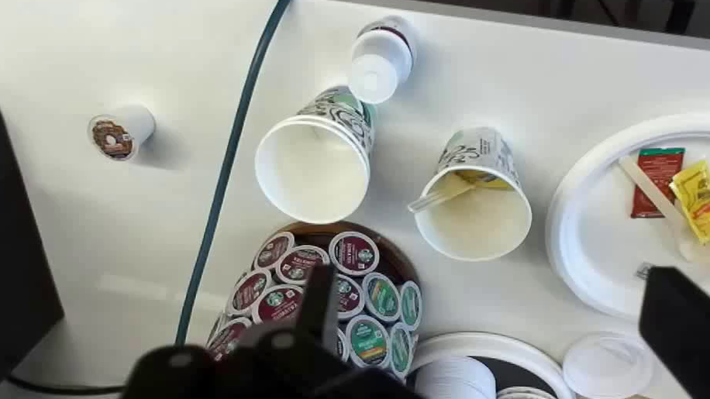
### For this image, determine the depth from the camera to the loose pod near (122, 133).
536 millimetres.

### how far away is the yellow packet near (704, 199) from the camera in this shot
491 millimetres.

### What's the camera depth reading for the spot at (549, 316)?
609 millimetres.

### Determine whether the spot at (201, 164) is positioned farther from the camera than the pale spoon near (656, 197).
Yes.

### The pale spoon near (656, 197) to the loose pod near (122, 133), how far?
489 millimetres.

